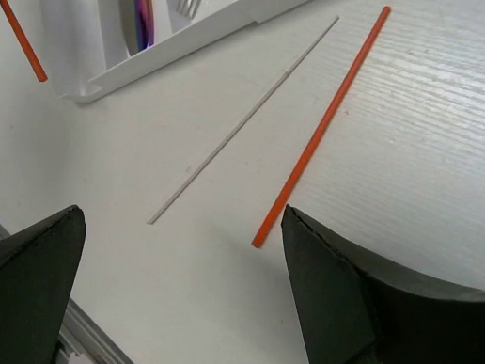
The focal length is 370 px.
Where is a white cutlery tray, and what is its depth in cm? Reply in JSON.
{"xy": [90, 63], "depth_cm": 40.0}
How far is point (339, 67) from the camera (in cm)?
25.3
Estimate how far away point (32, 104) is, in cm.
46.8
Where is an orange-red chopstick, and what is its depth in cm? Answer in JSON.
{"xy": [276, 209], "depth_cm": 27.8}
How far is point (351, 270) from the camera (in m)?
0.08
